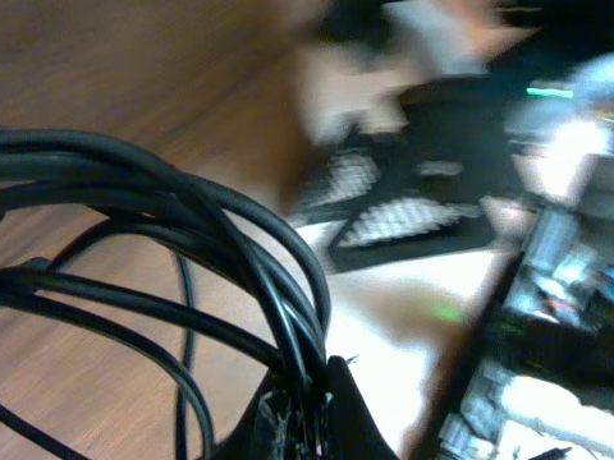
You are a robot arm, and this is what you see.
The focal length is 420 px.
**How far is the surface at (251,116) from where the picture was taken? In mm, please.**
It's roughly 255 millimetres from the lens.

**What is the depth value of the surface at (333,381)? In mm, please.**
Approximately 78 millimetres.

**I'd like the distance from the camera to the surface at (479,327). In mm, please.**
Maybe 420 millimetres.

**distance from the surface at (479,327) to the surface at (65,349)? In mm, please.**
368 millimetres

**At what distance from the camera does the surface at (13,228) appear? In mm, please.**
Close to 184 millimetres.

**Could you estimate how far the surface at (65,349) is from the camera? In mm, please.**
Depth: 198 millimetres.

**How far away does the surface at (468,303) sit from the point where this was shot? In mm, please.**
It's 418 millimetres away.

